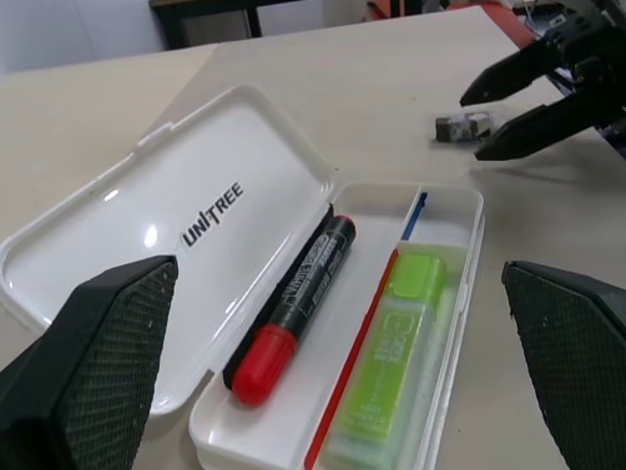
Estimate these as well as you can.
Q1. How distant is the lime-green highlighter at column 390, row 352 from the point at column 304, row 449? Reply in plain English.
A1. The direct distance between the point at column 304, row 449 and the lime-green highlighter at column 390, row 352 works out to 5.1 centimetres.

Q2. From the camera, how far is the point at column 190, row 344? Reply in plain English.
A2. The camera is separated from the point at column 190, row 344 by 20.7 centimetres.

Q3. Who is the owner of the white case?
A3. The photo does not show this.

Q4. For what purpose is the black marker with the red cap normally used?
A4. It is normally used for writing or drawing.

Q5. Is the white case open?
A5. Yes, it is open.

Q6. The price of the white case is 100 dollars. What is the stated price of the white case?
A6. 100 dollars.

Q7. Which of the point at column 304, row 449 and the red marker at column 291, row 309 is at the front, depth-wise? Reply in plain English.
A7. The nearer to the camera, of the point at column 304, row 449 and the red marker at column 291, row 309, is the point at column 304, row 449.

